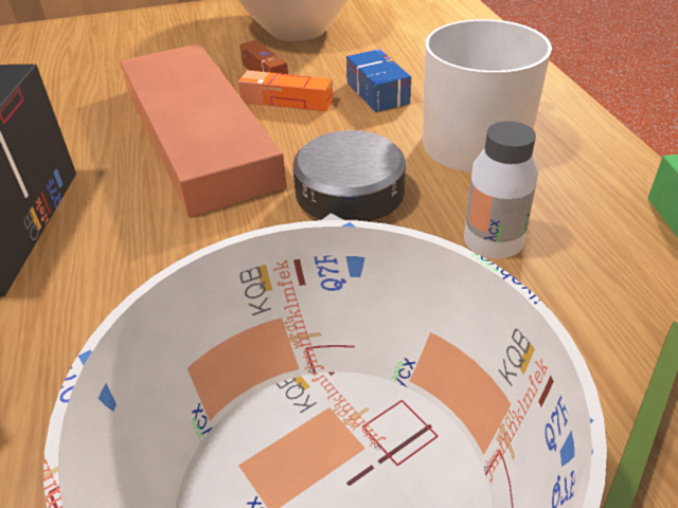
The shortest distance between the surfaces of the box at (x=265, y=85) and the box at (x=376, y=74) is 1 inch.
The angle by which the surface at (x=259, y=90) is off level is 90 degrees.
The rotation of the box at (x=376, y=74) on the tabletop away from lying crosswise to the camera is 67 degrees.
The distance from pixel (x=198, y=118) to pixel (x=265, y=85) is 4 inches.
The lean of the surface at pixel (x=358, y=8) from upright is 90 degrees.
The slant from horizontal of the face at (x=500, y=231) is 90 degrees.
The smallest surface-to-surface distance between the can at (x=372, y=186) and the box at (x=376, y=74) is 3 inches.
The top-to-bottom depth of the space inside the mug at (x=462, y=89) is 3 inches.
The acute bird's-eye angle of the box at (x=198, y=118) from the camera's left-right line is 65 degrees.
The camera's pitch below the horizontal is 42 degrees.
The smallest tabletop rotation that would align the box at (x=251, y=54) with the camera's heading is 31 degrees.
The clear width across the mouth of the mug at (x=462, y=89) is 4 inches.
